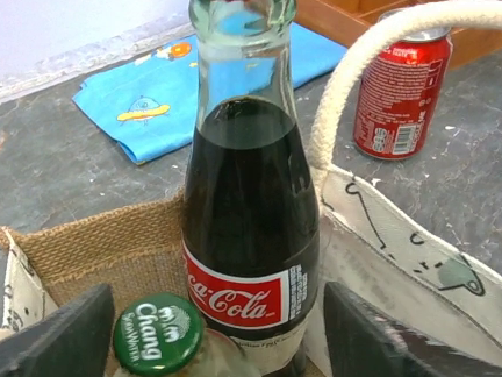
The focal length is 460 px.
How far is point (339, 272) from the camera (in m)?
0.221
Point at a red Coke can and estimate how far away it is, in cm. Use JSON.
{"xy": [401, 83], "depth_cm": 34.9}
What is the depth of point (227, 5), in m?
0.109
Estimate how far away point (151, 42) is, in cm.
58.1
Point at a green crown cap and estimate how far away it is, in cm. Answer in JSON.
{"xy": [159, 331], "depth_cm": 14.0}
